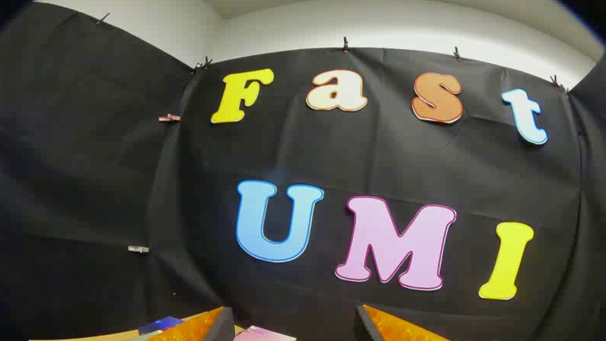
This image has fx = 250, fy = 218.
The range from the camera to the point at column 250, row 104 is 1093 millimeters.
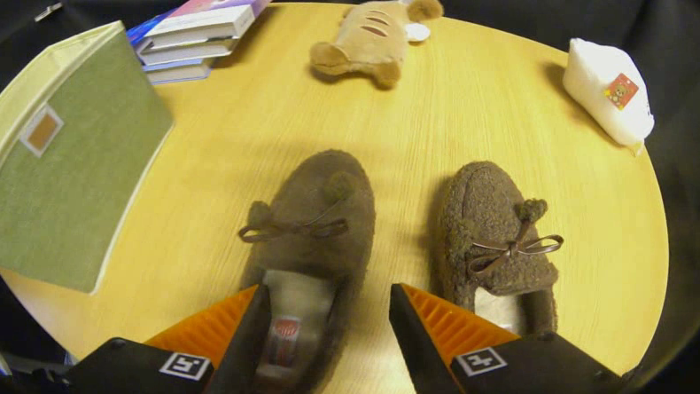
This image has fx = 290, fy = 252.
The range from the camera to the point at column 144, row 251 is 245 millimeters.
